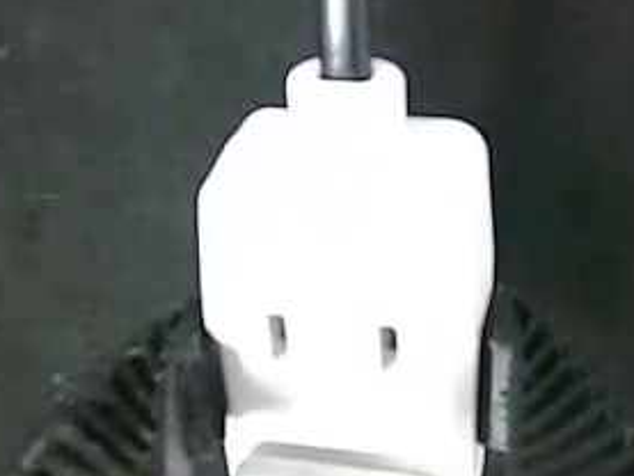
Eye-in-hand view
> Find the distance between the surface at (x=289, y=417) and the camera.
a. 5 in b. 7 in c. 11 in d. 16 in
a
> Given the surface at (x=621, y=218) and the surface at (x=298, y=191), return the one farther from the camera.
a. the surface at (x=298, y=191) b. the surface at (x=621, y=218)
b
> Which is farther away in this picture, the surface at (x=543, y=62) or the surface at (x=465, y=145)?
a. the surface at (x=543, y=62) b. the surface at (x=465, y=145)
a
> In this picture, how far from the camera is the surface at (x=612, y=170)?
a. 6 in b. 3 in c. 1 in
a
> Tell me if the surface at (x=223, y=271) is beyond 2 in from the camera.
a. Yes b. No
a
> Compute the norm of the vector from the surface at (x=465, y=145) to the surface at (x=621, y=218). Round it.
2 in
